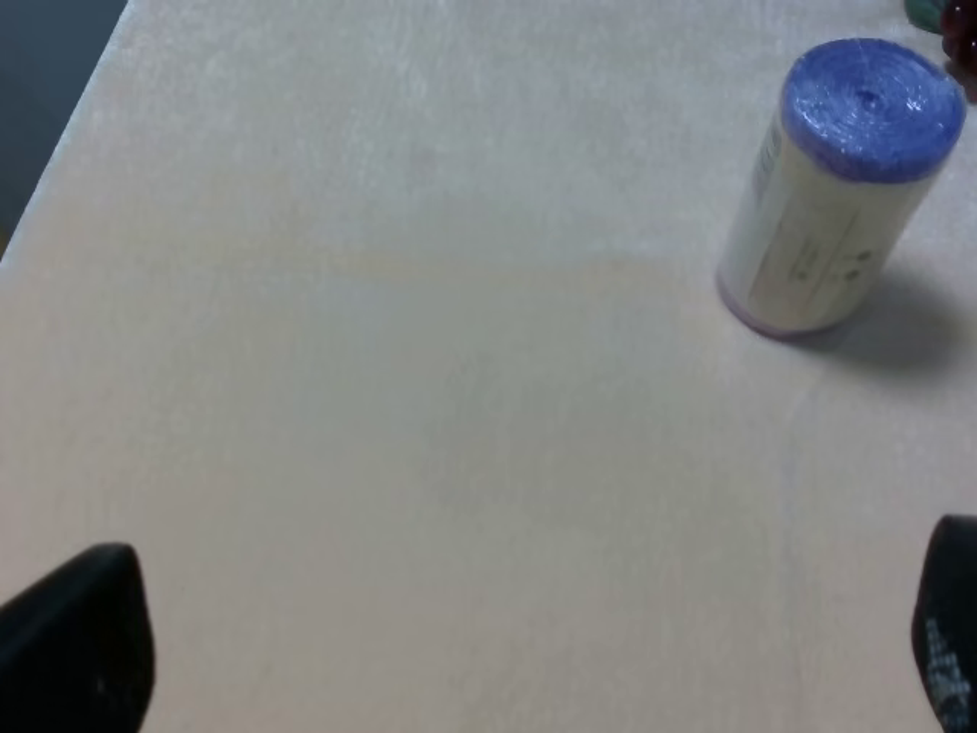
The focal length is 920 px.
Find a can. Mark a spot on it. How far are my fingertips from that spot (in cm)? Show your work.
Where the fingertips would meet: at (522, 597), depth: about 12.4 cm
Can: at (841, 184), depth: about 32.9 cm
Ahead = object depth - fingertip depth = 32.9 - 12.4 = 20.5 cm
Right of the fingertips: about 11.8 cm
Down from the fingertips: about -9.6 cm
Straight-line distance = sqrt(ahead^2 + right^2 + down^2) = sqrt(20.5^2 + 11.8^2 + (-9.6)^2) = 25.5 cm
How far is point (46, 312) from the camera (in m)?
0.40
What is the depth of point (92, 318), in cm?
39.9
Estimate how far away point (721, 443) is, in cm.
37.4
